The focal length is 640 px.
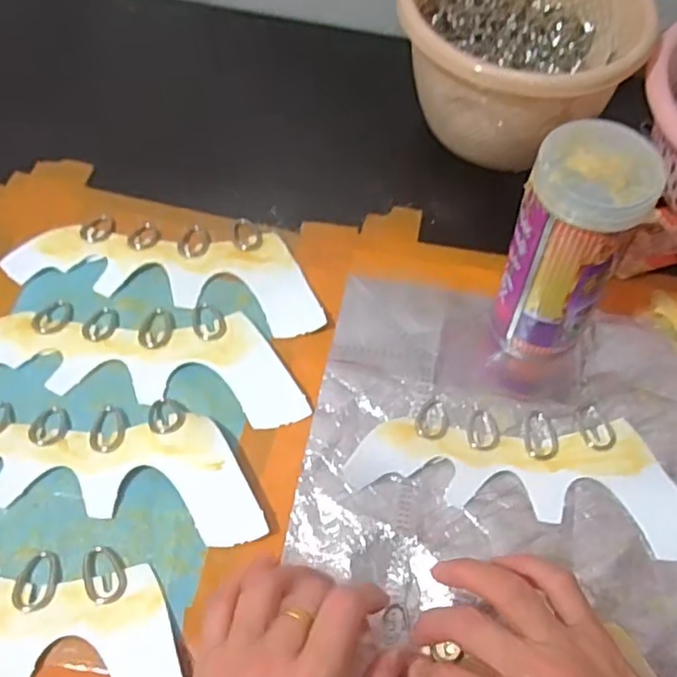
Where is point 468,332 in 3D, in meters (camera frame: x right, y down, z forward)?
(0.090, -0.001, 0.438)

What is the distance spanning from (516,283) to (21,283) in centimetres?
32.9

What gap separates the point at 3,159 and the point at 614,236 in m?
0.511

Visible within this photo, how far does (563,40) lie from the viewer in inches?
21.16

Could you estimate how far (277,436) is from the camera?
1.290 feet

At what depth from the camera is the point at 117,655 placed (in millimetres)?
320

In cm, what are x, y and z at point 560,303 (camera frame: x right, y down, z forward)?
(13.4, -1.8, 38.2)

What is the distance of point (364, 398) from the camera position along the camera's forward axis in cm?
40.5

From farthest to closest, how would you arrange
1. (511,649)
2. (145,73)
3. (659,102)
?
1. (145,73)
2. (659,102)
3. (511,649)

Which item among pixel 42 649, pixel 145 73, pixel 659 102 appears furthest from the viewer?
pixel 145 73

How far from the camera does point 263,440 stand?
39.2 centimetres

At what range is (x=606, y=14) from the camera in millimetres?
521

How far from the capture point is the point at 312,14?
0.701 metres

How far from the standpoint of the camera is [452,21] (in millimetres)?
503

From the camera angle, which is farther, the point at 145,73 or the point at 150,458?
the point at 145,73

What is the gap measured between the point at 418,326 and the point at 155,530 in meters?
0.213

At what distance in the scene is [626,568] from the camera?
345 millimetres

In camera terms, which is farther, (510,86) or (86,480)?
(510,86)

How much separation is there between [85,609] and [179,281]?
0.734 feet

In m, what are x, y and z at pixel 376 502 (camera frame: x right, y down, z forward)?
(0.024, 0.099, 0.368)

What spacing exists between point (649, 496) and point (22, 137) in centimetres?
58.5

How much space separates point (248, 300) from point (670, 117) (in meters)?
0.310

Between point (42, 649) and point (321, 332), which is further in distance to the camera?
point (321, 332)
